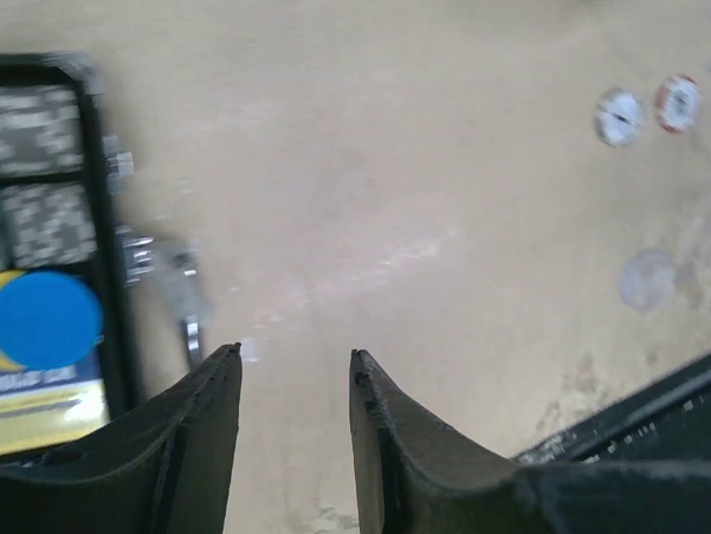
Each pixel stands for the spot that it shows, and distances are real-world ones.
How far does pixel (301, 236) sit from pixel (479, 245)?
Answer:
13.1 cm
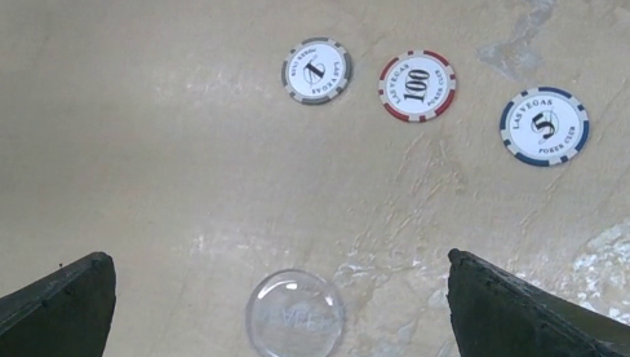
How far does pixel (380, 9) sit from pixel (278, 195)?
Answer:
11.9 cm
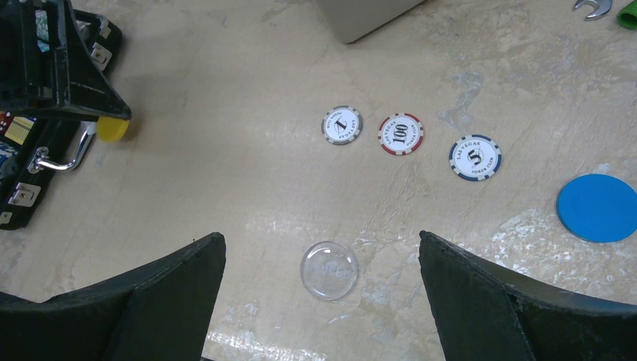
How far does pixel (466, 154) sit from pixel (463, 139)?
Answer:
1.4 cm
